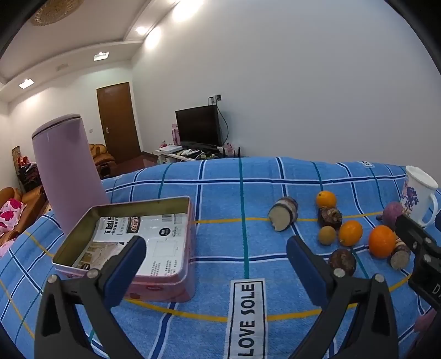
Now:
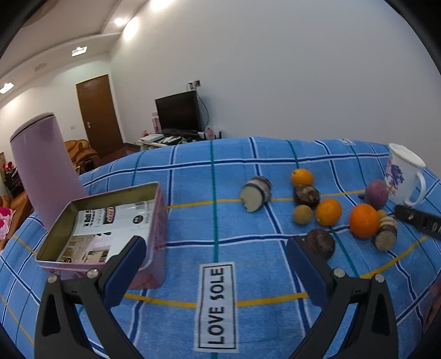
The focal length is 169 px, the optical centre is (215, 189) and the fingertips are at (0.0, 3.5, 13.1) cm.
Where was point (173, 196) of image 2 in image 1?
[201, 211]
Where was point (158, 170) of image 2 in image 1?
[186, 184]
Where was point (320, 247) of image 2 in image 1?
[344, 266]
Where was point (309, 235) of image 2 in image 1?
[334, 254]
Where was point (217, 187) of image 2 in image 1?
[245, 205]
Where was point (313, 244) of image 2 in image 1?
[337, 263]
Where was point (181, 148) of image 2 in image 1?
[209, 164]
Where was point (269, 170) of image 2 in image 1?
[295, 191]
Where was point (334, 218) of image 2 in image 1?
[355, 239]
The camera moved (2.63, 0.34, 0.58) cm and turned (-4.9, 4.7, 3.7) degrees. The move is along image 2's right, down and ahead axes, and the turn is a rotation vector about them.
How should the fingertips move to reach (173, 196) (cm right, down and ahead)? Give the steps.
In image 1: (201, 211)
Lens distortion: too large to triangulate
Depth by eye ≈ 28.4 cm
Right of the camera ≈ -7.3 cm
Down from the camera ≈ 1.3 cm
Offset = (right, down, depth) - fingertips = (-7.3, 1.3, 28.4) - (0.0, 3.5, 13.1) = (-7.3, -2.2, 15.3) cm
Between the fingers? no
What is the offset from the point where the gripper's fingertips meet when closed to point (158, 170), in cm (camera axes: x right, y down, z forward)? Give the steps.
In image 1: (186, 184)
Lens distortion: too large to triangulate
Depth by eye ≈ 31.0 cm
Right of the camera ≈ -11.1 cm
Down from the camera ≈ -3.6 cm
Offset = (right, down, depth) - fingertips = (-11.1, -3.6, 31.0) - (0.0, 3.5, 13.1) = (-11.1, -7.1, 17.9) cm
Between the fingers? no
